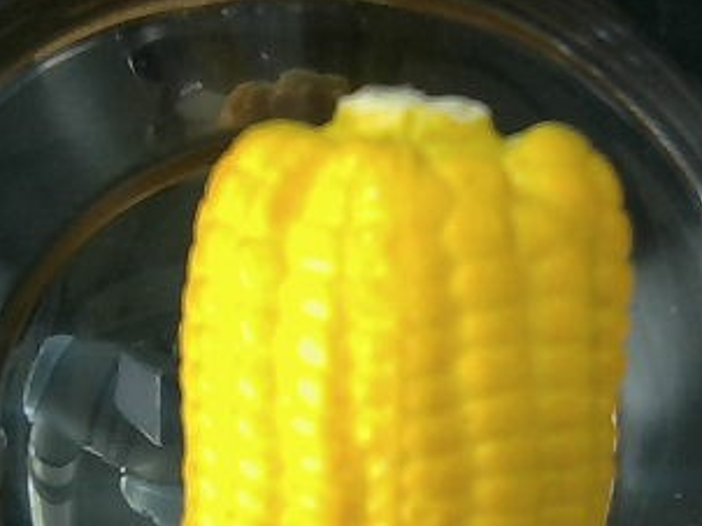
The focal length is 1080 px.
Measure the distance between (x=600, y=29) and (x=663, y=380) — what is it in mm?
68

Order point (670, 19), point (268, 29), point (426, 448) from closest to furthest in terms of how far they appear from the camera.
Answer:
1. point (426, 448)
2. point (670, 19)
3. point (268, 29)

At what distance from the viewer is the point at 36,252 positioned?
7.85 inches

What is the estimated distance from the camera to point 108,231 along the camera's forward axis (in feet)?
0.669

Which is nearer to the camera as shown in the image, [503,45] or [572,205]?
[572,205]

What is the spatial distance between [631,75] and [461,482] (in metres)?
0.096

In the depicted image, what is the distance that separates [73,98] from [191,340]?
8.6cm

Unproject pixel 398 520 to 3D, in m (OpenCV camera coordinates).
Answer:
(0.005, 0.026, 0.107)

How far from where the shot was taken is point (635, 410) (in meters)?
0.205

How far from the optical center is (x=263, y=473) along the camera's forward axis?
10.9cm

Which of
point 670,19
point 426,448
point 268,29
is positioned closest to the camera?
point 426,448

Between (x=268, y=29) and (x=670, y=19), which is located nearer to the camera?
(x=670, y=19)

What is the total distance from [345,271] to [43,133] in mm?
101

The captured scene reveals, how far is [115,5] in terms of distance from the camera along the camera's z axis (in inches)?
6.95

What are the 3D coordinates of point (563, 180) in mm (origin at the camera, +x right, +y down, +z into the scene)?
(22, -8, 113)

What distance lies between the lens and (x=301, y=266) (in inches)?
4.22

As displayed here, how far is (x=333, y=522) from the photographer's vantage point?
10.8cm

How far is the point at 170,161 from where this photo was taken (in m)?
0.202

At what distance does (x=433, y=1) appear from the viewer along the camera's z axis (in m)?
0.181

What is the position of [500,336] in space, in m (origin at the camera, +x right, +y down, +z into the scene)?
(0.015, 0.007, 0.108)

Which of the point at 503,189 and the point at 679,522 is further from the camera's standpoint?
the point at 679,522

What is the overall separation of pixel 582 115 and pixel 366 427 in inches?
3.96
